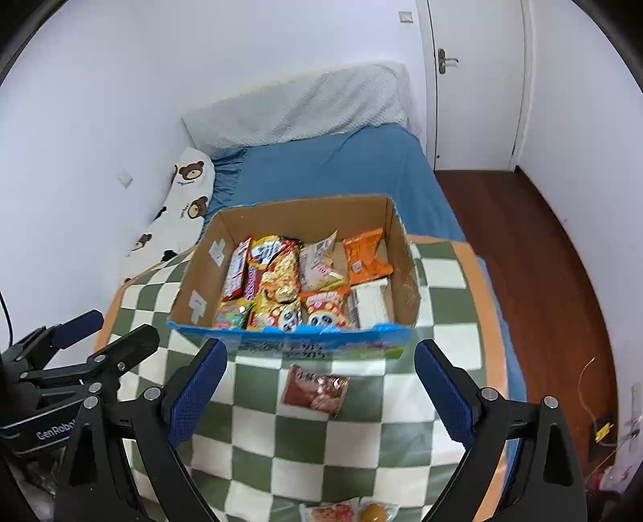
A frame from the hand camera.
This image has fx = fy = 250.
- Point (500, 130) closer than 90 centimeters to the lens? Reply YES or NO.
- NO
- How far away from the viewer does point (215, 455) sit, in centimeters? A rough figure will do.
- 30 centimeters
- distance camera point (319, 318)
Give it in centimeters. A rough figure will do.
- 35 centimeters
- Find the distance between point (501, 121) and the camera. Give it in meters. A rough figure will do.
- 1.22 meters
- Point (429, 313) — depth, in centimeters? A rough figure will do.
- 37 centimeters
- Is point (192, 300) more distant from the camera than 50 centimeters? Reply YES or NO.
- NO
